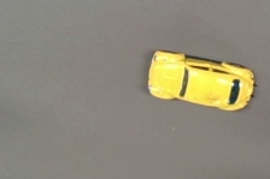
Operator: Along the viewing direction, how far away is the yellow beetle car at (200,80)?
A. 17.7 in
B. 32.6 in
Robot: A
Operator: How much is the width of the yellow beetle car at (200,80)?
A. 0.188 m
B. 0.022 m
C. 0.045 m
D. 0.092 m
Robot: C
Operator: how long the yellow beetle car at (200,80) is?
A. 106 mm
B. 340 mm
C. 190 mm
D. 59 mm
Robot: A
